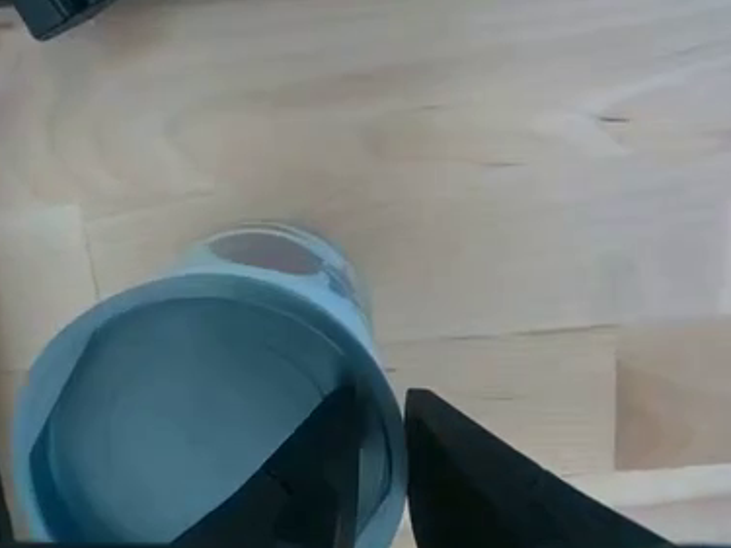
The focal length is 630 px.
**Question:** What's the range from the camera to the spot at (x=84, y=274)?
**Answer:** Somewhere near 17 cm.

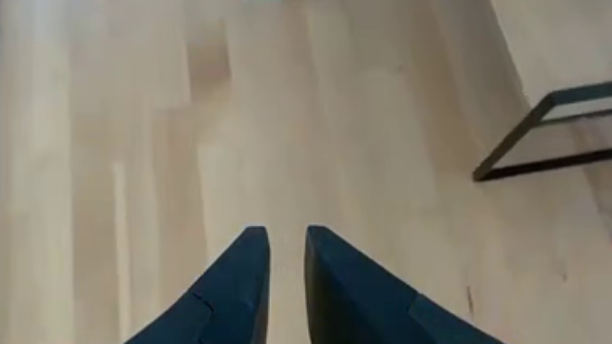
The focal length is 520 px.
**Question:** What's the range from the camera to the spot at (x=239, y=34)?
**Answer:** Somewhere near 60 cm.

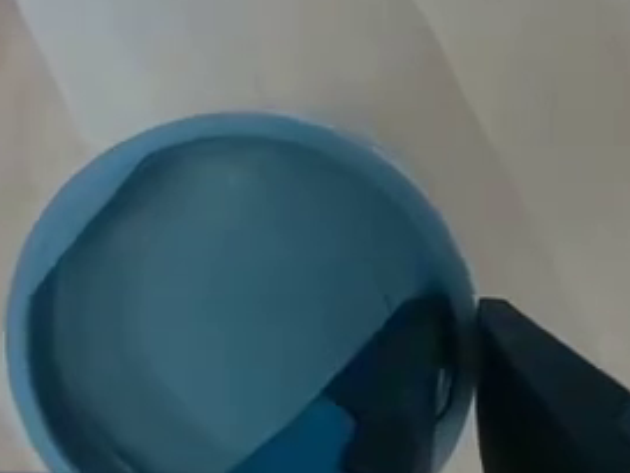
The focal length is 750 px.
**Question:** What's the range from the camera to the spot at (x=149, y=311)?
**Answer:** Somewhere near 12 cm.

